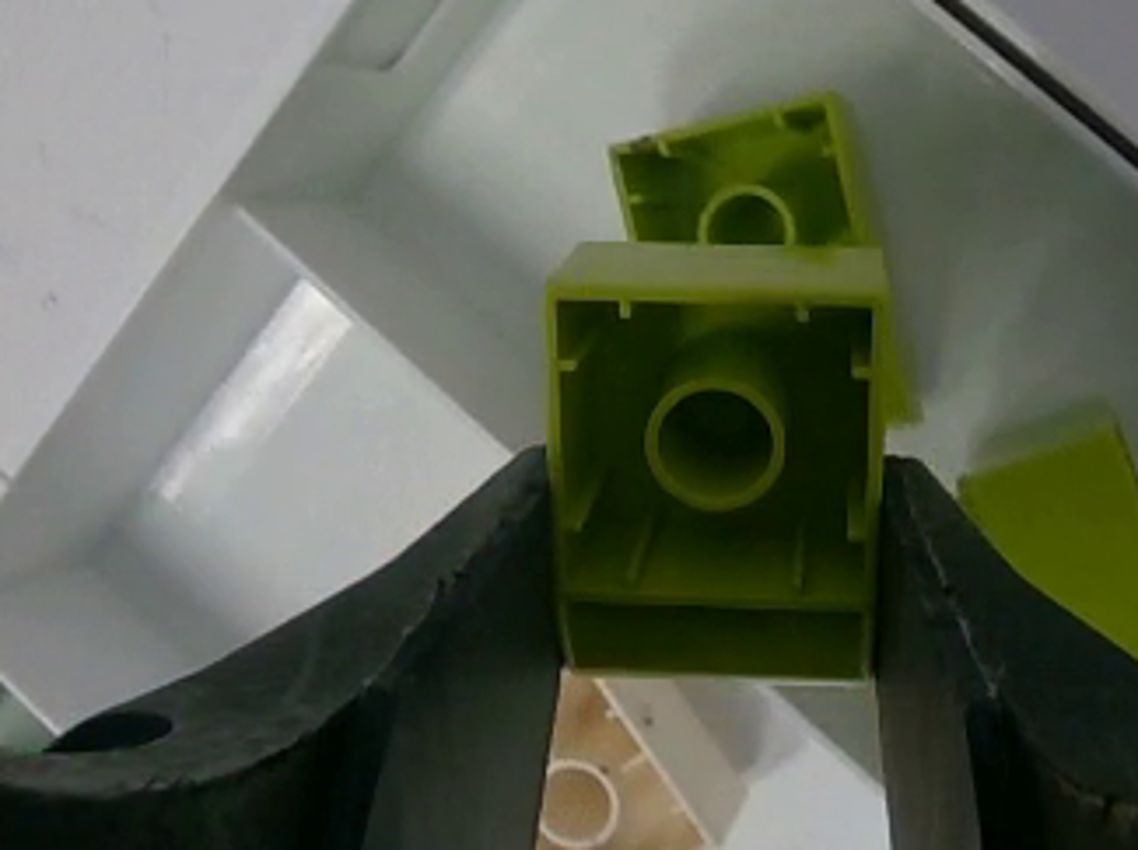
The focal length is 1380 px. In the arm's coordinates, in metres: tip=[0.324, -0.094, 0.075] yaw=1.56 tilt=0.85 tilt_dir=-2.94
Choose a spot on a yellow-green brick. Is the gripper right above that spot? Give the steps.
Yellow-green brick: at (716, 431)
Spot straight below the gripper: (721, 488)
Offset right in the image: about 0.001 m
Offset up in the image: about 0.007 m
Image right, in the arm's axes = (cos(yaw), sin(yaw)) = (cos(1.56), sin(1.56)) = (0.011, 1.000)
Image up, in the arm's axes = (-sin(yaw), cos(yaw)) = (-1.000, 0.011)
Move = offset right * image right + offset up * image up = 0.001 * (0.011, 1.000) + 0.007 * (-1.000, 0.011) = (-0.007, 0.001) m
New position = tip + move = (0.324, -0.094) + (-0.007, 0.001) = (0.317, -0.093) m
Distance to move = sqrt((-0.007)^2 + 0.001^2) = 0.007 m
Lined up (within 0.02 m)? 0.007 < 0.02, so yes
